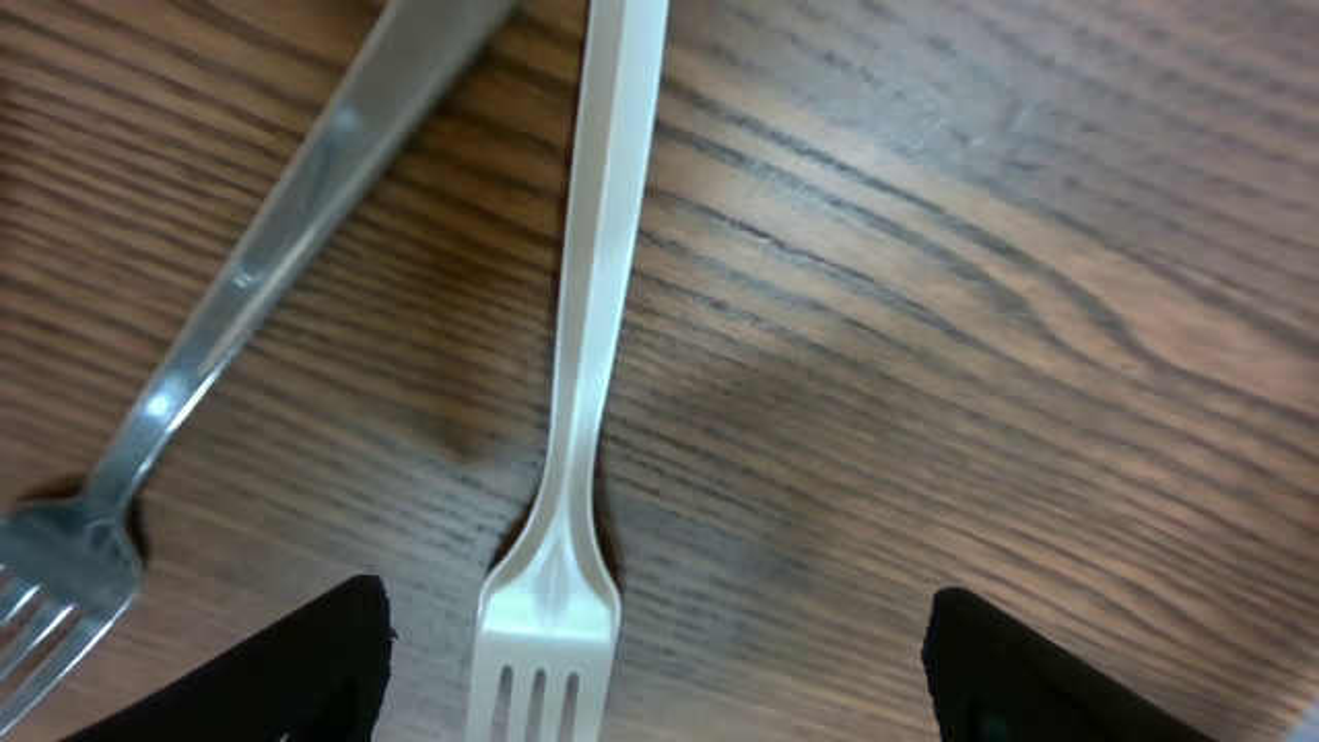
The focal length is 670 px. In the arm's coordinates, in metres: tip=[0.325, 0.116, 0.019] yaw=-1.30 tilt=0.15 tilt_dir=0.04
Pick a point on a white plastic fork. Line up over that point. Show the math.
White plastic fork: pixel (567, 392)
Where the gripper would land: (651, 516)
Offset right in the image ~ -0.014 m
Offset up in the image ~ 0.024 m
Image right, in the arm's axes = (cos(yaw), sin(yaw)) = (cos(-1.30), sin(-1.30)) = (0.267, -0.964)
Image up, in the arm's axes = (-sin(yaw), cos(yaw)) = (0.964, 0.267)
Move = offset right * image right + offset up * image up = -0.014 * (0.267, -0.964) + 0.024 * (0.964, 0.267) = (0.019, 0.020) m
Target = tip + move = (0.325, 0.116) + (0.019, 0.020) = (0.344, 0.136) m
Distance to move = sqrt(0.019**2 + 0.020**2) = 0.028 m
Lined up already (within 0.02 m)? 0.028 >= 0.02, so no
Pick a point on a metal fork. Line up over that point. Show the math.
Metal fork: pixel (217, 328)
Where the gripper would land: (651, 516)
Offset right in the image ~ -0.070 m
Offset up in the image ~ 0.035 m
Image right, in the arm's axes = (cos(yaw), sin(yaw)) = (cos(-1.30), sin(-1.30)) = (0.267, -0.964)
Image up, in the arm's axes = (-sin(yaw), cos(yaw)) = (0.964, 0.267)
Move = offset right * image right + offset up * image up = -0.070 * (0.267, -0.964) + 0.035 * (0.964, 0.267) = (0.015, 0.077) m
Target = tip + move = (0.325, 0.116) + (0.015, 0.077) = (0.340, 0.193) m
Distance to move = sqrt(0.015**2 + 0.077**2) = 0.078 m
Lined up already (within 0.02 m)? 0.078 >= 0.02, so no
